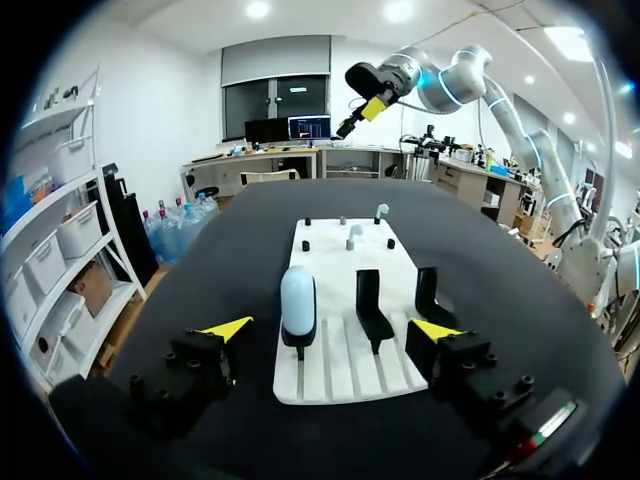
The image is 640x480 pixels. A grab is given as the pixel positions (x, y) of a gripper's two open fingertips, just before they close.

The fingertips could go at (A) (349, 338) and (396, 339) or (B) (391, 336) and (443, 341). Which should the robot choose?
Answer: A

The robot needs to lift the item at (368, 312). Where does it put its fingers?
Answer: [[344, 321], [393, 316]]

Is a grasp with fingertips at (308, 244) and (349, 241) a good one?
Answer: No

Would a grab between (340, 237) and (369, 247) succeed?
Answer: Yes

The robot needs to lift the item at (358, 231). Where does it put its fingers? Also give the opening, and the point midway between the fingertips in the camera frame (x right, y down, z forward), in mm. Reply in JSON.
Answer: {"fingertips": [[333, 248], [372, 237]], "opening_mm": 67, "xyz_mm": [34, -2, 292]}

